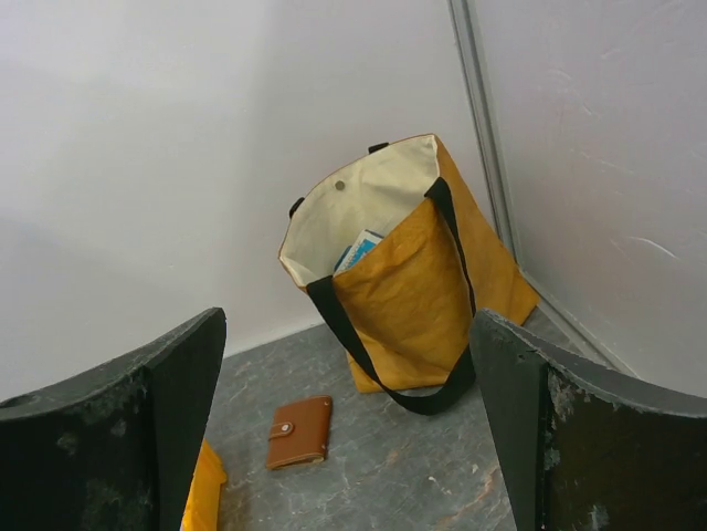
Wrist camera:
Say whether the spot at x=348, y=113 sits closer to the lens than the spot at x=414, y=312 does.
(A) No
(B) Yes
A
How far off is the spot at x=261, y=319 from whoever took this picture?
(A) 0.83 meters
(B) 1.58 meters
A
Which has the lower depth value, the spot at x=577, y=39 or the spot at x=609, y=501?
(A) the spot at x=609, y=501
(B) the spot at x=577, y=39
A
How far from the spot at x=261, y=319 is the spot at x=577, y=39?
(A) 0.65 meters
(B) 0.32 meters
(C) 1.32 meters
A
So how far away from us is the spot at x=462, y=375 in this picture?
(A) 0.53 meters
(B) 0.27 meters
A
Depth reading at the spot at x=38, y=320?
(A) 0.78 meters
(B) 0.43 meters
A
